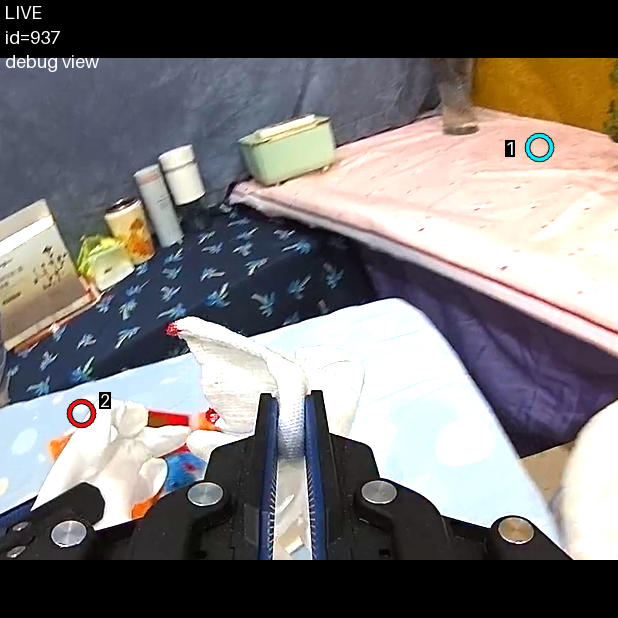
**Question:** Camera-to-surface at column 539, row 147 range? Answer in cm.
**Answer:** 82.8 cm

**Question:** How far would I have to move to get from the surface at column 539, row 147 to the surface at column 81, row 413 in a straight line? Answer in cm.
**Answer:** 99.1 cm

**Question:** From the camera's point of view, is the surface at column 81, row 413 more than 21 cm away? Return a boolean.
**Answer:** true

